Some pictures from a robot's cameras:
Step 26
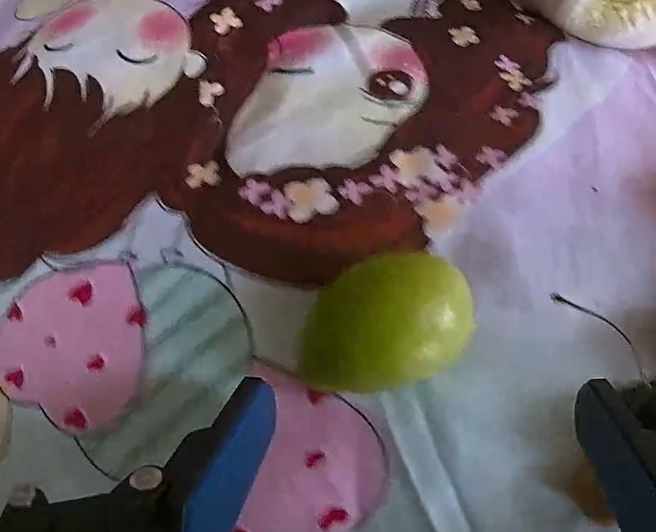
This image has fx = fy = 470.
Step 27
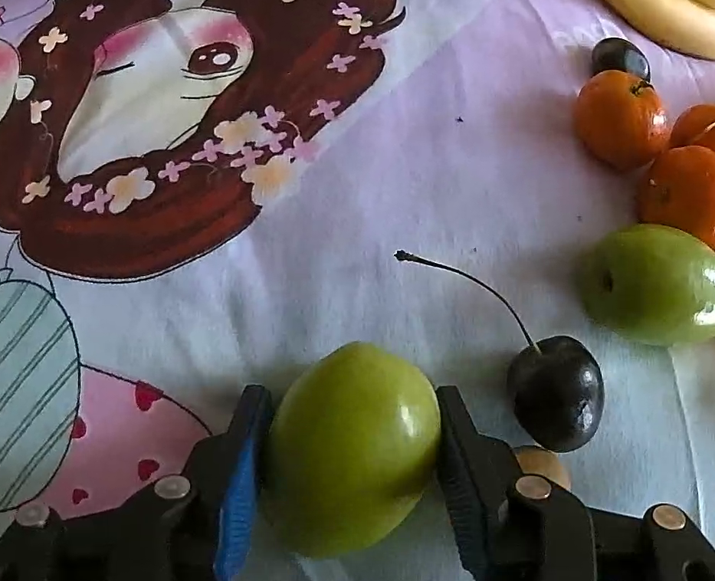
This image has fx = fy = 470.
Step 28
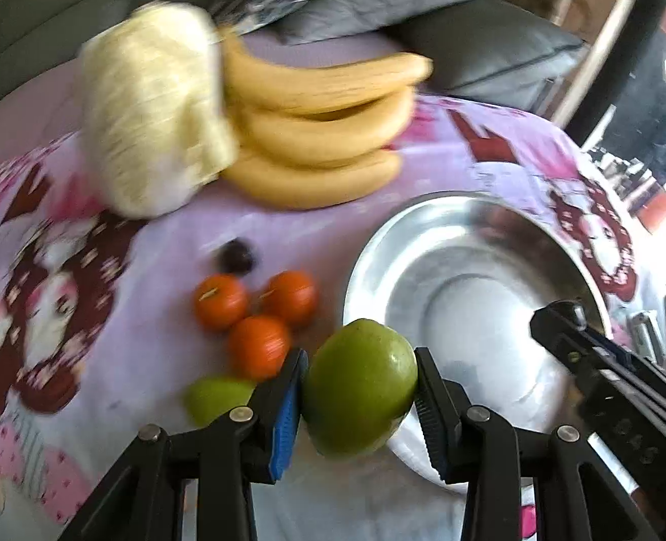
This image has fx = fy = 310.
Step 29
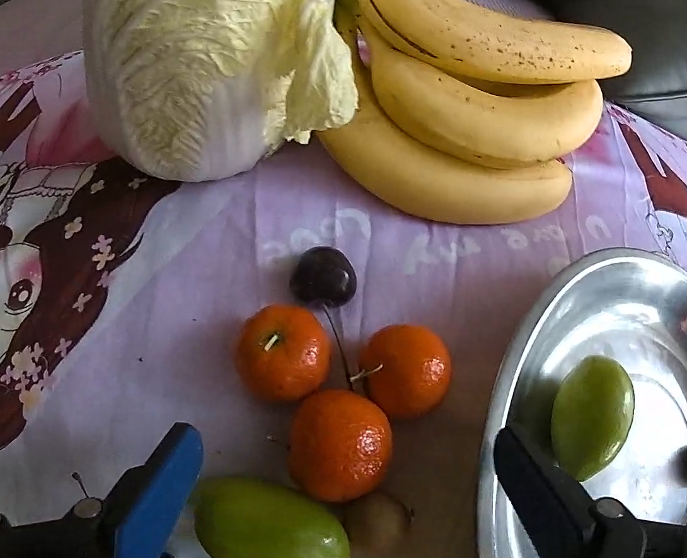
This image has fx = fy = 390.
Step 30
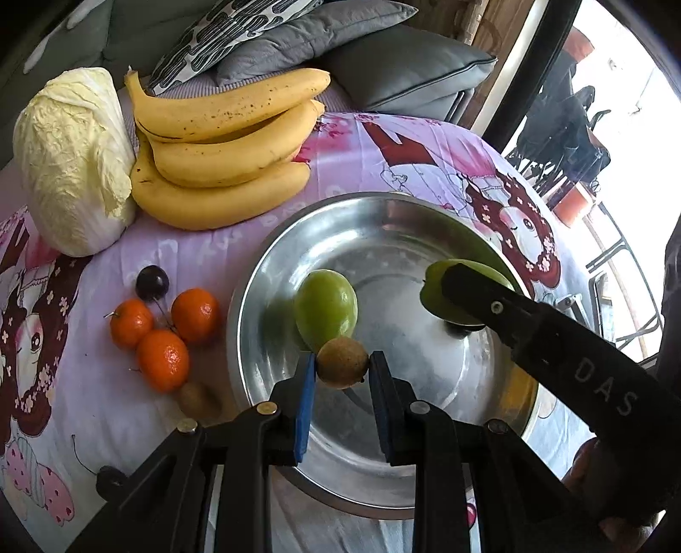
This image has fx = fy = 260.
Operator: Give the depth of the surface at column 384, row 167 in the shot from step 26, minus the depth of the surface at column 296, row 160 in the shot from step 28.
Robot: -0.058 meters
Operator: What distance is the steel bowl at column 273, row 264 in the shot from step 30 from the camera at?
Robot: About 0.167 meters
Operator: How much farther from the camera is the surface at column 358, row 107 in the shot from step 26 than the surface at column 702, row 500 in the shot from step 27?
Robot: 0.065 meters
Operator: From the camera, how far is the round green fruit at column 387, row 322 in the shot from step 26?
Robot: About 0.118 meters
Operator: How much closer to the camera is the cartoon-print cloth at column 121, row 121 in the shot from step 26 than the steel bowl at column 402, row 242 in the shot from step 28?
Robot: 0.054 meters
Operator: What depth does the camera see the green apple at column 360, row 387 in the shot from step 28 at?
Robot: About 0.090 meters
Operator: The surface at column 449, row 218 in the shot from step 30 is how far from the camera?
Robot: About 0.210 meters
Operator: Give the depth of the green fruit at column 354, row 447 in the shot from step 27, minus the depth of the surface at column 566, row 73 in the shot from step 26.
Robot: -0.097 meters
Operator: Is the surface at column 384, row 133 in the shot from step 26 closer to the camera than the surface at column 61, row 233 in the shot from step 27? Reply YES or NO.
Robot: NO
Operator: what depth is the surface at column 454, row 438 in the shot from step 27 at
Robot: About 0.097 meters
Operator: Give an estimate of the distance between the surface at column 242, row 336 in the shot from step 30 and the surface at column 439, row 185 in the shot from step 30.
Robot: About 0.275 meters
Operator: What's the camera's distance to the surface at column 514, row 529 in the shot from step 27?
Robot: About 0.071 meters
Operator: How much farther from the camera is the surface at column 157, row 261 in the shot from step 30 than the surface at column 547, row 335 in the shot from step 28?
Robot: 0.045 meters
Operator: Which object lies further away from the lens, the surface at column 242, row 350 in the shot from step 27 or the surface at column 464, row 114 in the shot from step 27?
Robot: The surface at column 464, row 114 in the shot from step 27
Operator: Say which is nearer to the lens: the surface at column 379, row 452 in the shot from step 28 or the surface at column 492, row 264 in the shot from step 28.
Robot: The surface at column 379, row 452 in the shot from step 28
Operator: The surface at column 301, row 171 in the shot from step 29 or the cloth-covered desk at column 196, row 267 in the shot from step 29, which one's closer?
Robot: The cloth-covered desk at column 196, row 267 in the shot from step 29
